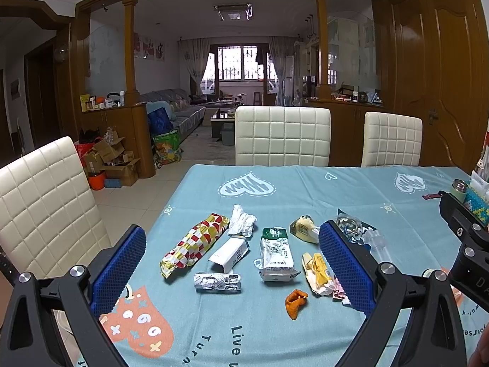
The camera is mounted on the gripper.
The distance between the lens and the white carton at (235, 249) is 0.371m.
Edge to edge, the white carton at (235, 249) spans 0.040m.
